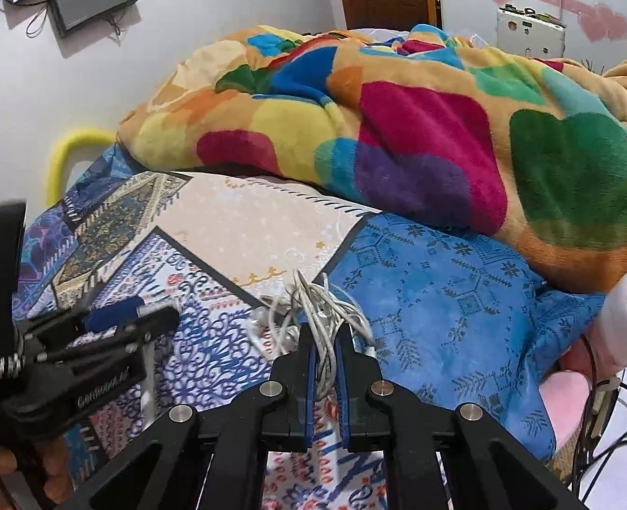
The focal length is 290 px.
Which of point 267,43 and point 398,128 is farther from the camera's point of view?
point 267,43

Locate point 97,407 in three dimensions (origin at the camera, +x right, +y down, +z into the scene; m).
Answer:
(-0.098, 0.067, 0.087)

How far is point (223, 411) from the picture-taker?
0.228 ft

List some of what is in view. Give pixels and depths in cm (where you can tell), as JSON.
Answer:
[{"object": "heaped multicoloured blanket", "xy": [421, 141], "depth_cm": 22.6}, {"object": "yellow bar", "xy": [68, 150]}]

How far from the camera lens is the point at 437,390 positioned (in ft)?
0.423

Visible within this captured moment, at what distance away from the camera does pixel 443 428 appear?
0.060 metres

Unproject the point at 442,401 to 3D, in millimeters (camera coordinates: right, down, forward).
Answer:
(67, 76, 125)

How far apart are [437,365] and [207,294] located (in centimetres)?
16.4

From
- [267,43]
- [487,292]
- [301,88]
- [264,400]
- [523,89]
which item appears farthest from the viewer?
[267,43]

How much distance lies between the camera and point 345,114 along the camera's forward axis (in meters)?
0.284

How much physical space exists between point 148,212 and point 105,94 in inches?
43.96

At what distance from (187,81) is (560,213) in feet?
2.194

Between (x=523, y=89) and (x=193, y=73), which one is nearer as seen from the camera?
(x=523, y=89)

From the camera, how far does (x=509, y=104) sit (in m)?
0.198

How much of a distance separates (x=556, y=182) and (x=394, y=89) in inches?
7.08

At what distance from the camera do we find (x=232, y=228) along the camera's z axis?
0.797ft

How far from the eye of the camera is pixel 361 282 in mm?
182

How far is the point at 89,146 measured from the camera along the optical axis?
2.864 ft
